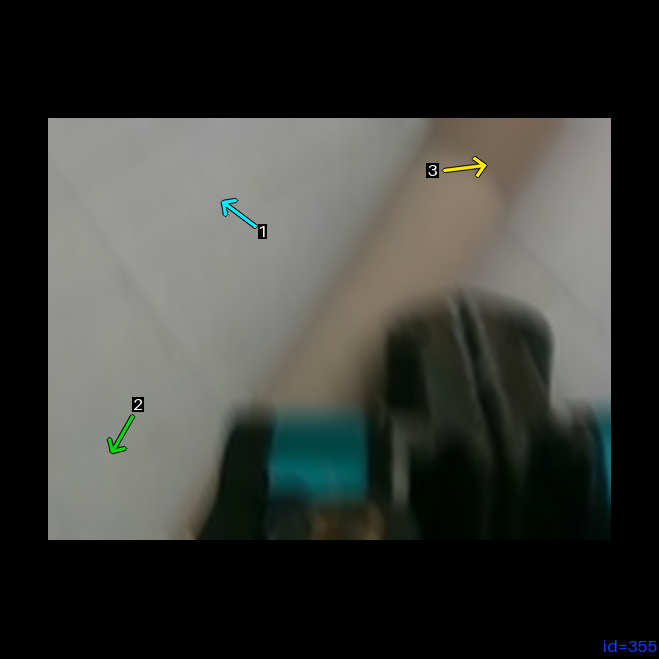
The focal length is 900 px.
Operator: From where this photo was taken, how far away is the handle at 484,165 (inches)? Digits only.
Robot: 4.1
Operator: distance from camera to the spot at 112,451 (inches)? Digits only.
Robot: 4.6
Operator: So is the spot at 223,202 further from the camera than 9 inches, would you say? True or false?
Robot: false
